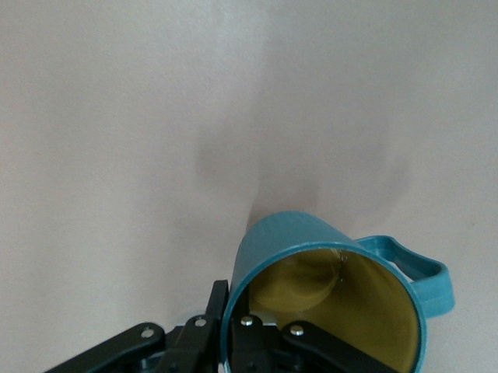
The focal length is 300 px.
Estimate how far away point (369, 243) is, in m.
0.200
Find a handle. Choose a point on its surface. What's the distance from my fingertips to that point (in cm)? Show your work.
Where the fingertips would meet: at (231, 297), depth ≈ 16.4 cm
Handle: at (431, 285), depth ≈ 14.1 cm
Ahead = object depth - fingertip depth = 14.1 - 16.4 = -2.3 cm
Right of the fingertips ≈ 9.6 cm
Down from the fingertips ≈ -1.3 cm
Total distance = sqrt(ahead^2 + right^2 + down^2) = sqrt((-2.3)^2 + 9.6^2 + (-1.3)^2) = 10.0 cm
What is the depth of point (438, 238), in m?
0.235
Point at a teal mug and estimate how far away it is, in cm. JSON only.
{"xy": [370, 291], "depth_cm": 16.6}
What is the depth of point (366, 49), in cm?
20.8
